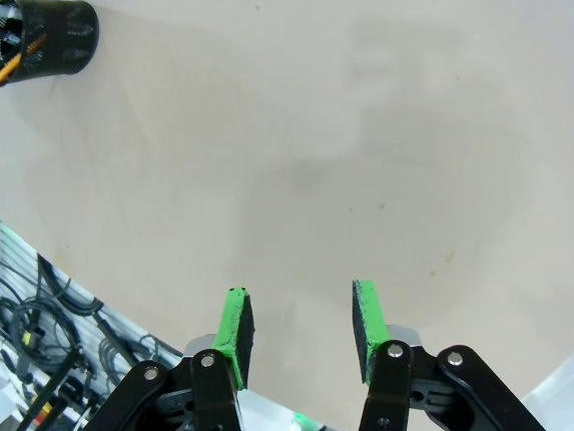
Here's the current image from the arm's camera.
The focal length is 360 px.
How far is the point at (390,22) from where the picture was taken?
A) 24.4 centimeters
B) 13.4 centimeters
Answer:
A) 24.4 centimeters
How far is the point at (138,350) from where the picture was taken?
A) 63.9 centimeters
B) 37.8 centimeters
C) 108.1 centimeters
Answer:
A) 63.9 centimeters
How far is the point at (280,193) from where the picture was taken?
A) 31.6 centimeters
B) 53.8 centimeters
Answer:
A) 31.6 centimeters
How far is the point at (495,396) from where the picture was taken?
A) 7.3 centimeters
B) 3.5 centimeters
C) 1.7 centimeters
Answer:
A) 7.3 centimeters
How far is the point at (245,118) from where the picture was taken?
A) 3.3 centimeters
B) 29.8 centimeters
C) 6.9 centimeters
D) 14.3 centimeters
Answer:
B) 29.8 centimeters
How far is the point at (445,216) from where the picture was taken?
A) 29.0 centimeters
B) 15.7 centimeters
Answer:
A) 29.0 centimeters
